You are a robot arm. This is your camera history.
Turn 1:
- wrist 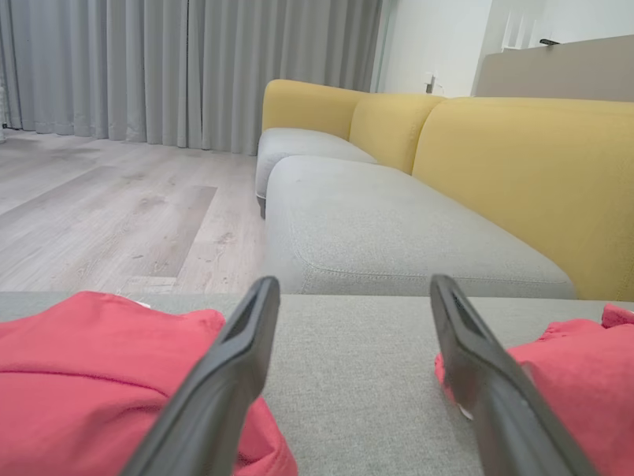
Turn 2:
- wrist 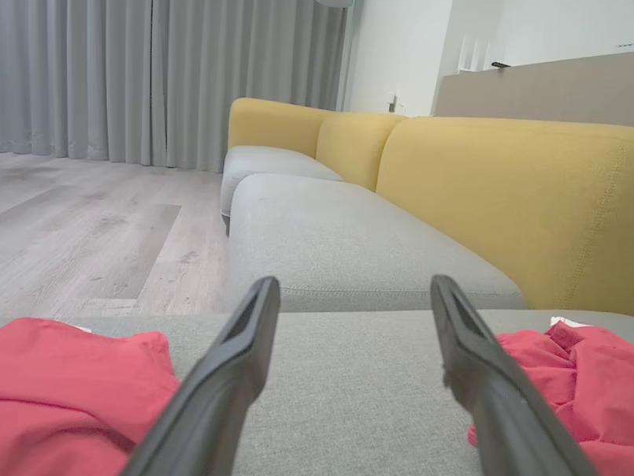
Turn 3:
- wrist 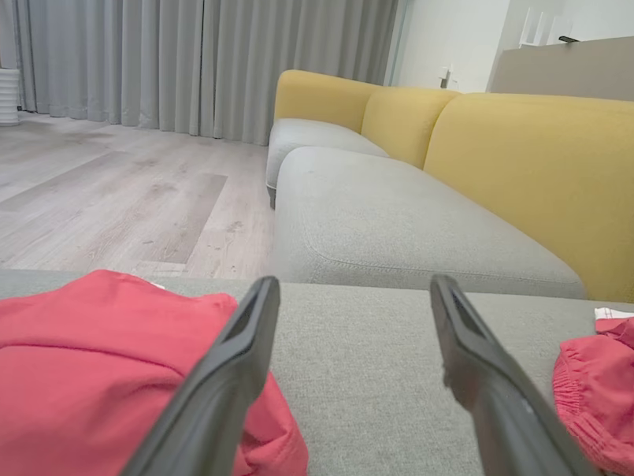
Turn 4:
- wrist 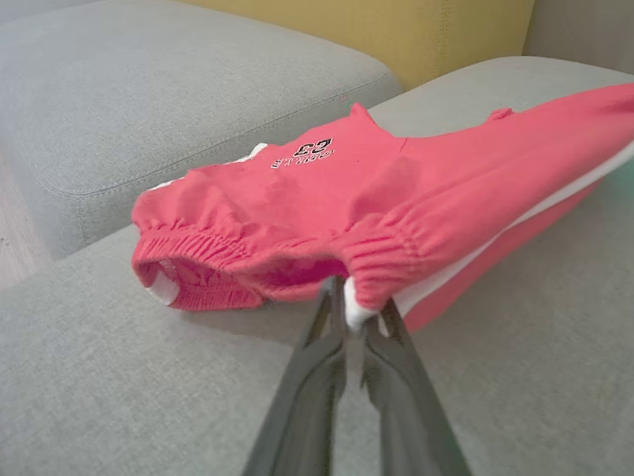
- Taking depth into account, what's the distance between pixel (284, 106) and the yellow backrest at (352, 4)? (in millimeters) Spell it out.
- three hundred twenty-one millimetres
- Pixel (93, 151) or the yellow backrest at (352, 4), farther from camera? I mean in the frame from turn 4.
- the yellow backrest at (352, 4)
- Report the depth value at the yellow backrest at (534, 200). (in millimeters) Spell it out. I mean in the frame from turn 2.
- seven hundred ninety-eight millimetres
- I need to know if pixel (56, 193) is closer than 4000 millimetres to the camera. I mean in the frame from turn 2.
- yes
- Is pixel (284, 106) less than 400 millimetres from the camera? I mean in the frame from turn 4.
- no
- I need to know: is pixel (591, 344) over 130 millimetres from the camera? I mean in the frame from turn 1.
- yes
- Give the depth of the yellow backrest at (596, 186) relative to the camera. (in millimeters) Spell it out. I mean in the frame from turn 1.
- seven hundred seventeen millimetres
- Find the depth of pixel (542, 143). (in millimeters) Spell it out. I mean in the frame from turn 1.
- eight hundred eighty-nine millimetres
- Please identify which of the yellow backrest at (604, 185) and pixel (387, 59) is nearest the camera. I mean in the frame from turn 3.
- the yellow backrest at (604, 185)
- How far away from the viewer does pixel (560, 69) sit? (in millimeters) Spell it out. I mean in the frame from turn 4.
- four hundred ninety-nine millimetres
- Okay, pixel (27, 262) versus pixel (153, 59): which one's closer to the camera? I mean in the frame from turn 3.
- pixel (27, 262)
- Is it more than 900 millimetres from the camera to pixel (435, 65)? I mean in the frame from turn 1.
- yes
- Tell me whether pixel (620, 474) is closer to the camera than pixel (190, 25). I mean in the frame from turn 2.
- yes
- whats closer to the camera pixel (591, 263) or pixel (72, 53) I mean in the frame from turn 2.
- pixel (591, 263)
